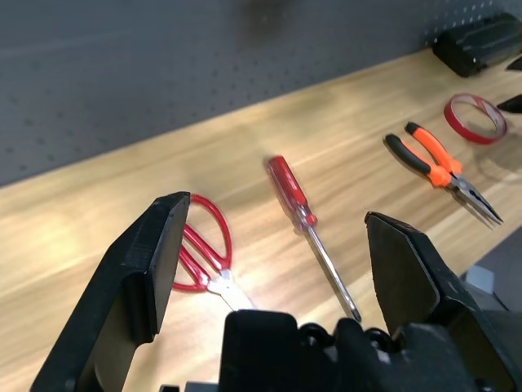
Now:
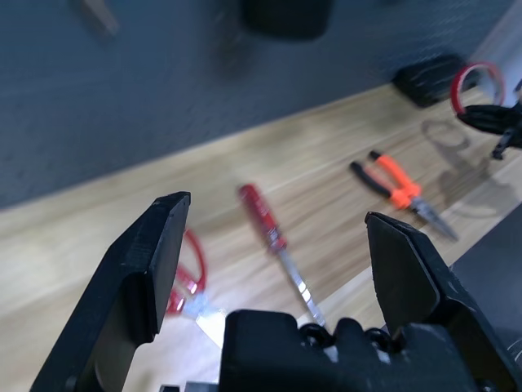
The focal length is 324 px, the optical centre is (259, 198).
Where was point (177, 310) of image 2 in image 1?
[203, 285]
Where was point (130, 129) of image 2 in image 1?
[153, 94]
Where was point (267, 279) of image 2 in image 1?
[295, 257]
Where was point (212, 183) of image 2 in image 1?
[238, 154]
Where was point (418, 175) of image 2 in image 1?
[458, 150]
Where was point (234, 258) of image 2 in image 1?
[261, 234]
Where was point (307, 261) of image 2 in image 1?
[339, 240]
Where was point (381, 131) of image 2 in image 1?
[419, 102]
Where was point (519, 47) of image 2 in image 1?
out of view
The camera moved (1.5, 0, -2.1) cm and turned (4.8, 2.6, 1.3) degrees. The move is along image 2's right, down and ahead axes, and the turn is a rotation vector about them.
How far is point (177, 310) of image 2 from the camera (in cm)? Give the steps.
In image 1: (203, 285)
Lens distortion: small
With the camera's turn undone = (203, 285) rotated by (-4.8, -2.6, -1.3) degrees = (188, 317)
Disparity in x = 188 − 177 = 11 px
Pixels from centre = 188 − 259 = -71 px
Depth = (focal length × move right − pixels from centre × move ahead) ÷ disparity = (324 × 1.5 − (-71) × (-2.1)) ÷ 11 = (486 − 149.1) ÷ 11 = 336.9 ÷ 11 = 30.6 cm
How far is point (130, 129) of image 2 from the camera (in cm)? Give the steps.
In image 1: (153, 94)
Lens distortion: small
With the camera's turn undone = (153, 94) rotated by (-4.8, -2.6, -1.3) degrees = (137, 124)
Disparity in x = 137 − 130 = 7 px, too small to triangulate
Depth by eye ≈ 31.0 cm
